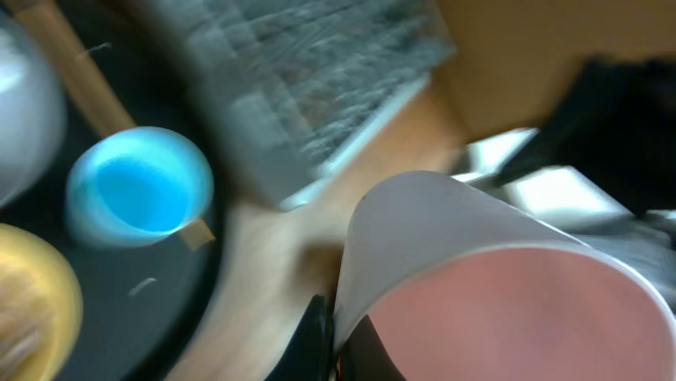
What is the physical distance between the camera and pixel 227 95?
0.346m

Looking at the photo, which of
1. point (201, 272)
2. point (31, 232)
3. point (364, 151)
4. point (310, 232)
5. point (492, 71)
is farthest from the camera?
point (492, 71)

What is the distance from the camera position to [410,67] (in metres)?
0.677

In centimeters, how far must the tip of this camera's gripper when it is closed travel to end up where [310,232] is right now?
35.8

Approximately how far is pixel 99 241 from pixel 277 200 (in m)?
0.176

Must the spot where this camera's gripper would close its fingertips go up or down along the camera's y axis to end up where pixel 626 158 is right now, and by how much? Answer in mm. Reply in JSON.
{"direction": "up", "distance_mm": 51}

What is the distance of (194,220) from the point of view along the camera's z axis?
13.42 inches

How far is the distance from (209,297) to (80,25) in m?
0.272

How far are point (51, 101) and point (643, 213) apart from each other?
1.339 feet

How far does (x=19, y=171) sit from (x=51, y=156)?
2.4 cm

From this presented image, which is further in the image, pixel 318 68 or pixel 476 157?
pixel 476 157

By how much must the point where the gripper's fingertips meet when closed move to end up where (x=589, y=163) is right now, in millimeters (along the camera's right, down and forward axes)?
(142, -49, 95)

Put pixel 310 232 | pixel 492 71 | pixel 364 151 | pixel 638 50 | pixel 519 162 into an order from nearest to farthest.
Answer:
pixel 519 162
pixel 310 232
pixel 364 151
pixel 638 50
pixel 492 71

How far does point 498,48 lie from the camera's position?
2.473 feet

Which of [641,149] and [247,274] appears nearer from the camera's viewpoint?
[641,149]

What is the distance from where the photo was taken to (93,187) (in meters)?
0.217

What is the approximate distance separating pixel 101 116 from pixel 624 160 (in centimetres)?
37.9

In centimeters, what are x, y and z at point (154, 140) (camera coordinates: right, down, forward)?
(-13.6, -3.8, 25.3)

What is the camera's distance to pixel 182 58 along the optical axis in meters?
0.346

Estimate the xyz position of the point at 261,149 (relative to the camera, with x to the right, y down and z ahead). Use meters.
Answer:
(-0.082, -0.044, 0.366)

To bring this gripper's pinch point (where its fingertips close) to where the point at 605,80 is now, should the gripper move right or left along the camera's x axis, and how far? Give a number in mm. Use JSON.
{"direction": "right", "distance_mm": 126}

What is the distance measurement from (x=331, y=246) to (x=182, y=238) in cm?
20.3

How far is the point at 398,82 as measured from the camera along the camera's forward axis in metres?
0.646

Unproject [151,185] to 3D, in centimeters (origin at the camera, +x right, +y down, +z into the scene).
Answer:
(-15.0, -0.4, 27.4)

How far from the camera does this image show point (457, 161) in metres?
0.857

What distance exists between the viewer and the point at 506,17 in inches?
28.18

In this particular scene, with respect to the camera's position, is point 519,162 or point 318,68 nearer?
point 519,162
